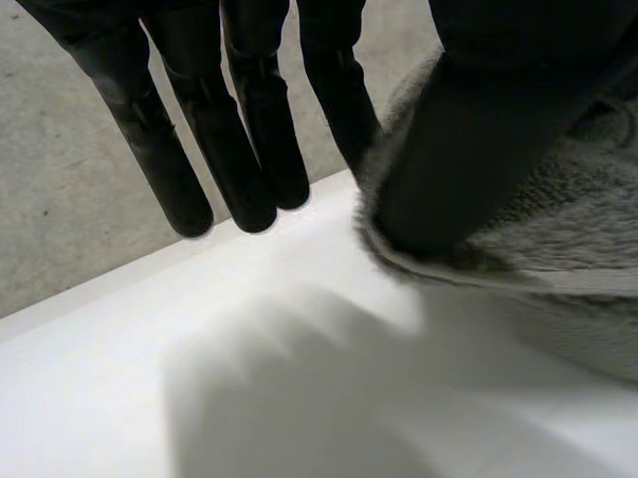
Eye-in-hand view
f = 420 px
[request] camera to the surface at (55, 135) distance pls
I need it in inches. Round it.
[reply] Approximately 20 inches.
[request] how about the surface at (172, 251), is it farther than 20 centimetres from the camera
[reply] yep
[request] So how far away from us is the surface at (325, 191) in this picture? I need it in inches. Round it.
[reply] Its depth is about 24 inches.
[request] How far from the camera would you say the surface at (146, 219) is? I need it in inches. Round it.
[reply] I'd say 22 inches.
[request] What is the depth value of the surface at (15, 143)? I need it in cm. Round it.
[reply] Roughly 50 centimetres from the viewpoint.
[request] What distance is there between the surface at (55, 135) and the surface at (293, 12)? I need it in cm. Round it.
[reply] Somewhere around 37 centimetres.
